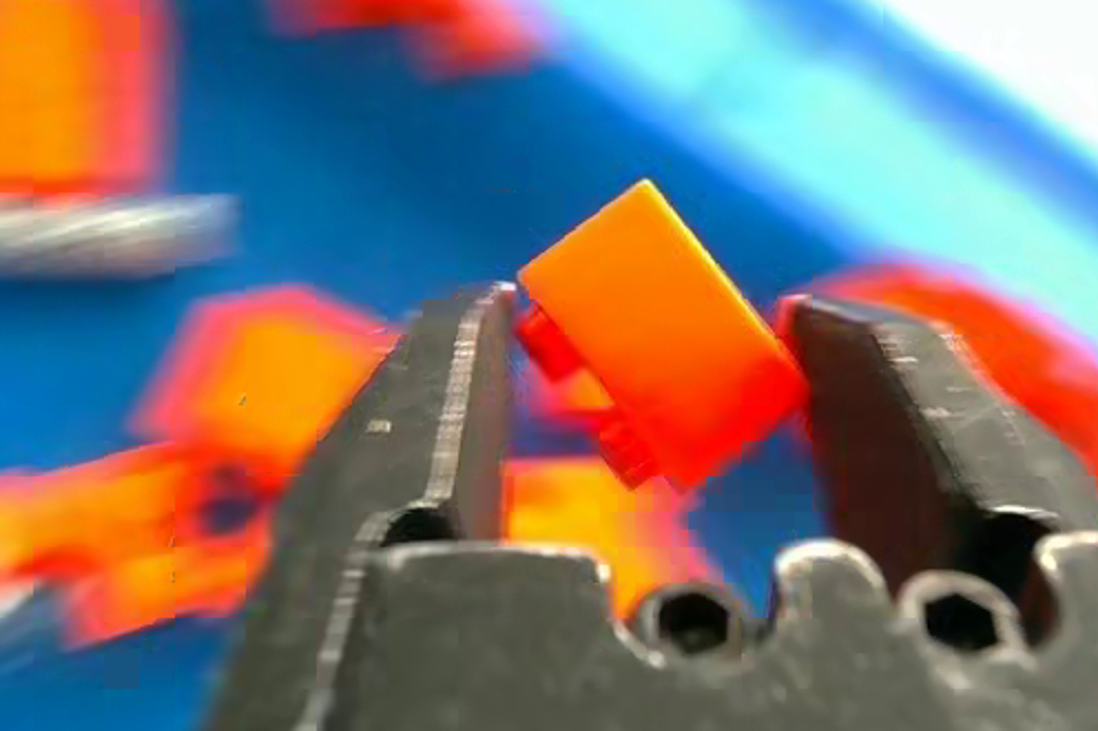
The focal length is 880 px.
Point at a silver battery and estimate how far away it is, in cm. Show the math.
Position in the image: (153, 233)
Edges: (63, 204), (64, 277)
Size in the image = √((64 − 63)² + (277 − 204)²) = 73 px
True size ≈ 1.5 cm
Depth = focal length × true size / size in the image = 880 × 1.5 / 73 = 18.1 cm
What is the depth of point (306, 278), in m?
0.184
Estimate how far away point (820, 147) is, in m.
0.193
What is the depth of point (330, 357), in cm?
16.8
